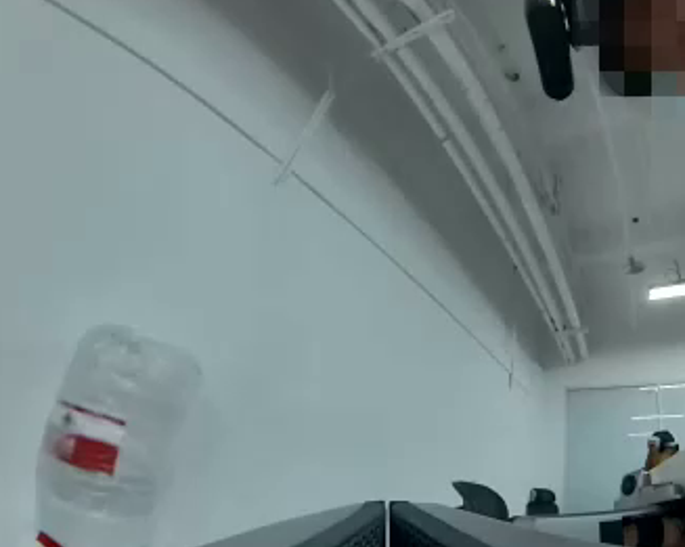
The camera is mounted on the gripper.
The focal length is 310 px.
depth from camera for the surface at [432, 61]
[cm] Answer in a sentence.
The surface at [432, 61] is at a depth of 142.6 cm.

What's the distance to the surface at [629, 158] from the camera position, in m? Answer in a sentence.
From the viewpoint of this photo, the surface at [629, 158] is 2.027 m away.

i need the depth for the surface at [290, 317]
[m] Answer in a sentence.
In camera coordinates, the surface at [290, 317] has a depth of 1.109 m.

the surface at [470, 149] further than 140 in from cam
no

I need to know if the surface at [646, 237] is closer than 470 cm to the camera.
yes

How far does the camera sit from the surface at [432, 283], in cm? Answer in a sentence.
Along the camera's viewing axis, the surface at [432, 283] is 183.9 cm out.

